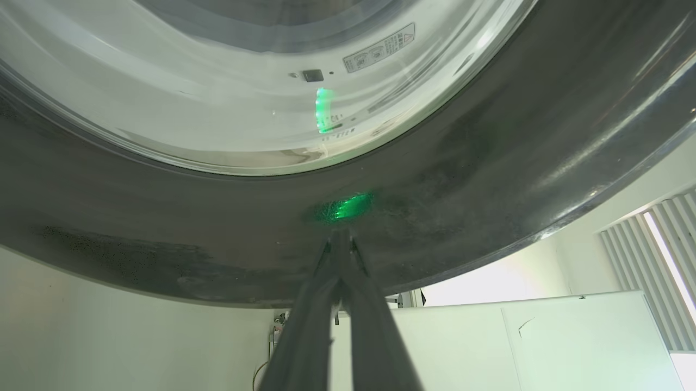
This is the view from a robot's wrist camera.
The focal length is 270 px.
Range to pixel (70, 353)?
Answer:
Around 38.6 centimetres
